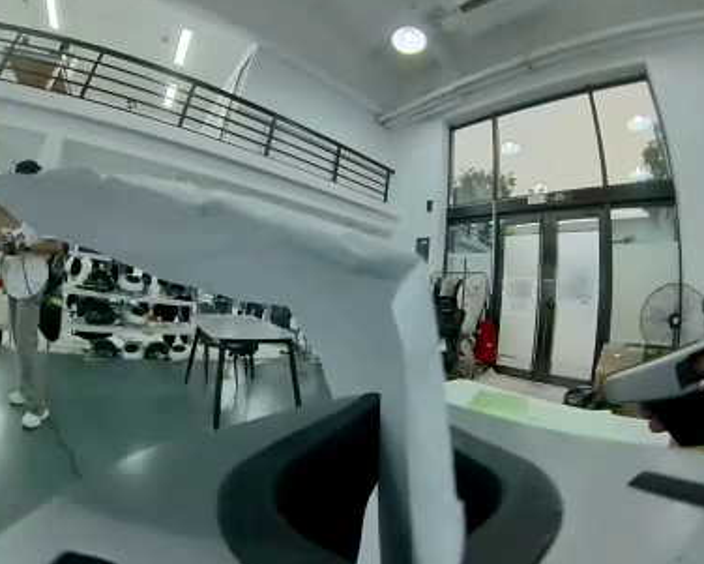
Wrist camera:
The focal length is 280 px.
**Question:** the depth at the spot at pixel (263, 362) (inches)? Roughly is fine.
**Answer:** Approx. 148 in

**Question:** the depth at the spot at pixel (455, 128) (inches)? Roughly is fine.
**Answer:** Approx. 183 in

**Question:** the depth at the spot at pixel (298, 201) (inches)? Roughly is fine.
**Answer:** Approx. 158 in

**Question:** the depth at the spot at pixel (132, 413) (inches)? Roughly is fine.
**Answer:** Approx. 71 in

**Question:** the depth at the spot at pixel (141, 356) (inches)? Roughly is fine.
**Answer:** Approx. 118 in

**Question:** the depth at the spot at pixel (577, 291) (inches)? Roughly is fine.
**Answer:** Approx. 120 in

